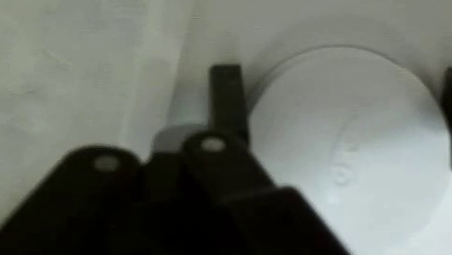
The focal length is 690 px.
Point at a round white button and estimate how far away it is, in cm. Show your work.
Position in the image: (351, 141)
Edge pixels: (282, 68), (436, 212)
Span in pixels = √((436 - 282)² + (212 - 68)²) = 211 px
Actual span ≈ 5.1 cm
Depth = focal length · actual span / span in pixels = 690 · 5.1 / 211 = 16.7 cm
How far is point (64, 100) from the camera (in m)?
0.417
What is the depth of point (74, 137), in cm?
41.9
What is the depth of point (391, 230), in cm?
16.8
